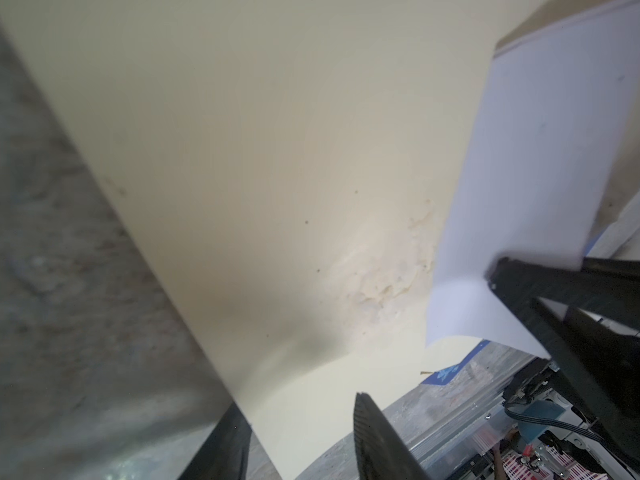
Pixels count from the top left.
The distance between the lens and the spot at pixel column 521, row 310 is 115 millimetres.
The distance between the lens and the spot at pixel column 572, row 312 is 116 millimetres.
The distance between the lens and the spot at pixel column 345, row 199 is 68 millimetres.
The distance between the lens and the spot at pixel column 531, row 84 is 76 millimetres.
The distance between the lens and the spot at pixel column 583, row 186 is 96 millimetres.
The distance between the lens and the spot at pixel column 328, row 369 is 105 millimetres.
